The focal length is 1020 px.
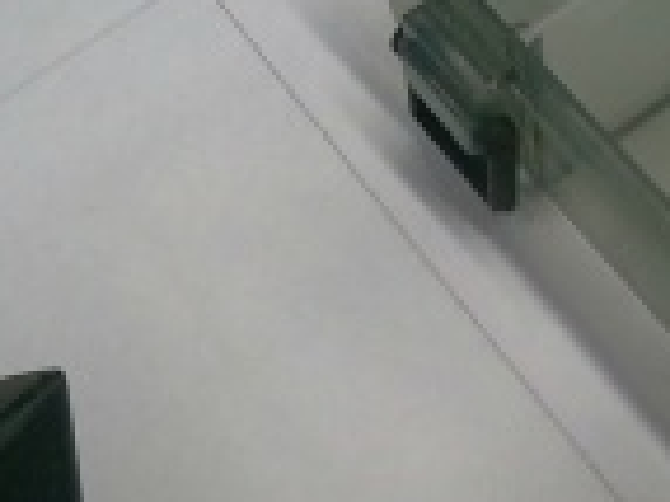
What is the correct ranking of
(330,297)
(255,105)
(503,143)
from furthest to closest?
(255,105) → (330,297) → (503,143)

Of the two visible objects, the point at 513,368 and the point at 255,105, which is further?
the point at 255,105

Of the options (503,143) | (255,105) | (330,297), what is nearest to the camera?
(503,143)

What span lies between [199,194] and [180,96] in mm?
23

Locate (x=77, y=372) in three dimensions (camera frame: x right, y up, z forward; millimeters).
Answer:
(-45, -22, 188)

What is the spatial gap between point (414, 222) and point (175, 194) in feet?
0.152

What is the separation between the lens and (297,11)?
0.212 m

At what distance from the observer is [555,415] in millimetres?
163

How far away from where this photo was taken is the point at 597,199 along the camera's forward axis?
15.2cm

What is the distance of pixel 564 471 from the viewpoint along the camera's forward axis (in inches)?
6.22

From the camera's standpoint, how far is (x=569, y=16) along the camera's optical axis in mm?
145

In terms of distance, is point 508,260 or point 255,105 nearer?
point 508,260

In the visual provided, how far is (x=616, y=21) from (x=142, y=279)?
0.312 ft

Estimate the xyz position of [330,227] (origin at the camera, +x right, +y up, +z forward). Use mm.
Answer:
(0, 4, 188)

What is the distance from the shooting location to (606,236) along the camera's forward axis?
16.0cm

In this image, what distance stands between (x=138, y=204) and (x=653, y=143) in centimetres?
9.6

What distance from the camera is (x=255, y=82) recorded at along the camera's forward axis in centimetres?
20.6

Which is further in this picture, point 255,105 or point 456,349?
point 255,105

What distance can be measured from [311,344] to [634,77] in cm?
7.1

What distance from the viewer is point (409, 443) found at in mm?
167

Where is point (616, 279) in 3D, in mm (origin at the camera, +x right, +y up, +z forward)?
(48, -5, 170)

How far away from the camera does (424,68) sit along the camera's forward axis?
16.5 cm

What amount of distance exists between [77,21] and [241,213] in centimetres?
6.1
